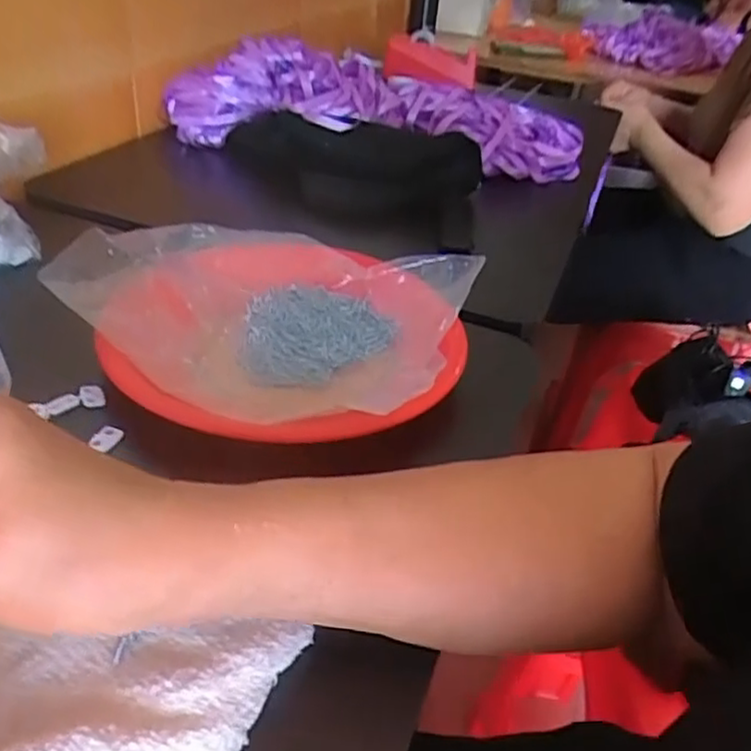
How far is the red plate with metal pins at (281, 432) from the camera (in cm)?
45.5
